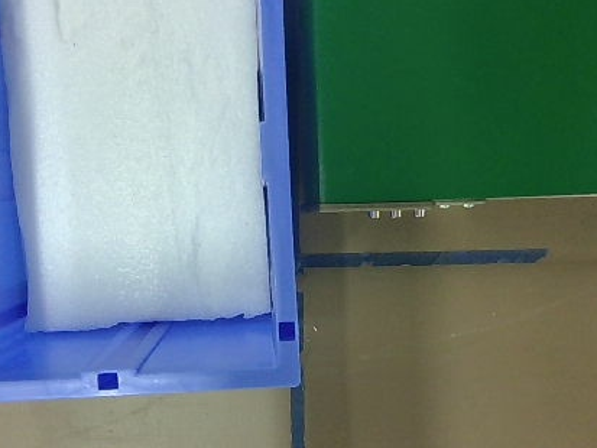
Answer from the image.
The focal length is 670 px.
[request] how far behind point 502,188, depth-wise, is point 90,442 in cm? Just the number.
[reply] 6.4
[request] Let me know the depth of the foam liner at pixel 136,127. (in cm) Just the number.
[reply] 44.7
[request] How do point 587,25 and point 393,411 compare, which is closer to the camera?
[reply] point 587,25
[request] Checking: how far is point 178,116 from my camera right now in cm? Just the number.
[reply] 44.9
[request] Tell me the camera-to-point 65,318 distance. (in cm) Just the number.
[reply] 44.8
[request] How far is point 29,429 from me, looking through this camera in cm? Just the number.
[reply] 48.4
